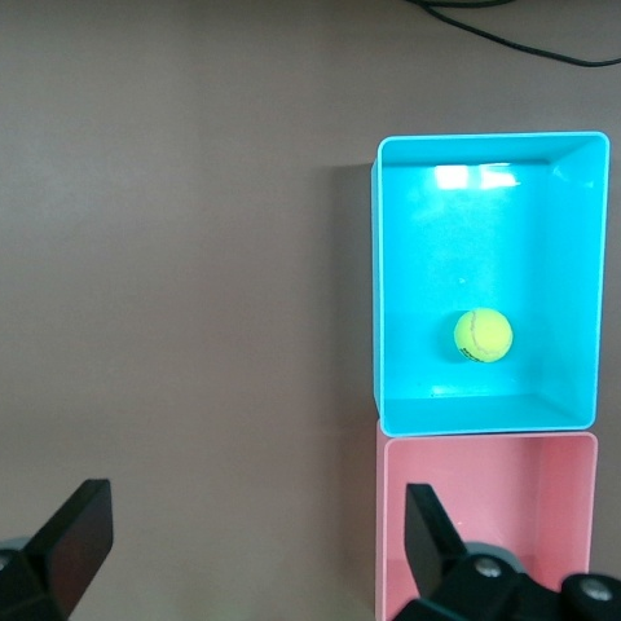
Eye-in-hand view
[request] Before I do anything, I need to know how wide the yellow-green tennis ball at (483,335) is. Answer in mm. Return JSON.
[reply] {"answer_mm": 65}
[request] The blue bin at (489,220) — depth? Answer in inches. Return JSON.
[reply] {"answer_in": 25.0}
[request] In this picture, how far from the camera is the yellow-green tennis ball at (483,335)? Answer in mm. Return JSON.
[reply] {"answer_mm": 592}
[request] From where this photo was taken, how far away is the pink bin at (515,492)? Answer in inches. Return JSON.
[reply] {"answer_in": 26.7}
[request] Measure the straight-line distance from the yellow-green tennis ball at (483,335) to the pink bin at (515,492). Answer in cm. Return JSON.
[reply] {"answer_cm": 24.8}
